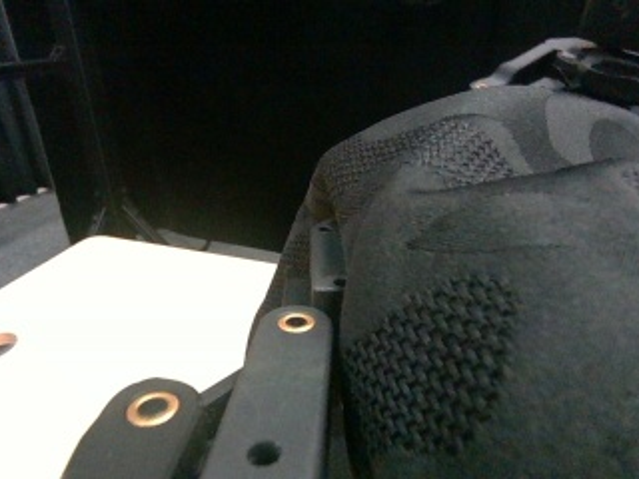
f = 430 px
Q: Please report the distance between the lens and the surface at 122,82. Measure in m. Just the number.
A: 1.14
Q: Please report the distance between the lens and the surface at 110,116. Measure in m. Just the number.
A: 1.22
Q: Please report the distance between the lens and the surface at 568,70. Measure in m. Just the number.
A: 0.19
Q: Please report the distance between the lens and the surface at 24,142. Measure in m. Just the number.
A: 2.22
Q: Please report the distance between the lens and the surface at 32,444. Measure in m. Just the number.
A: 0.34
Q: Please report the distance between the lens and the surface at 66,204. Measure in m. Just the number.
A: 1.49
